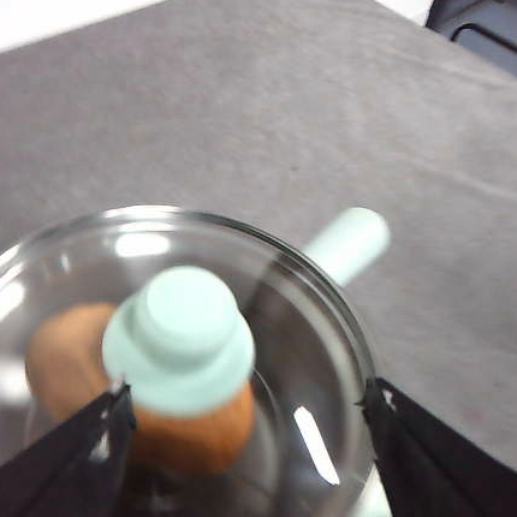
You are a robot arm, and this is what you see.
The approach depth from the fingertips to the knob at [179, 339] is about 0.038 m.
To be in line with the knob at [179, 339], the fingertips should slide 0.022 m to the left.
